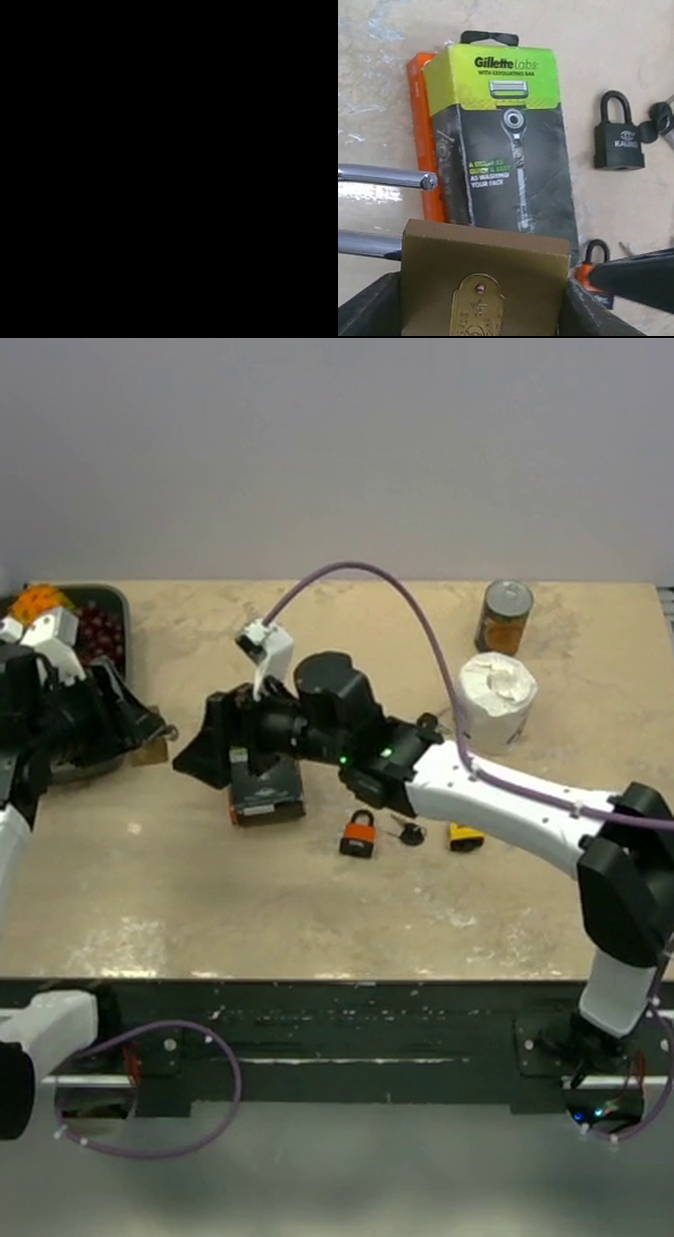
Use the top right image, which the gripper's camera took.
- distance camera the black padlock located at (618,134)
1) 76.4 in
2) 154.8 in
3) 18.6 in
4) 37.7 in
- 3) 18.6 in
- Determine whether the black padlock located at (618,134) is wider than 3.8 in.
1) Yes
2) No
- 2) No
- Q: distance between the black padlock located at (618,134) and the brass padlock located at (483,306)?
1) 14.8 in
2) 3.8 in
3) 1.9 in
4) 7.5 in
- 1) 14.8 in
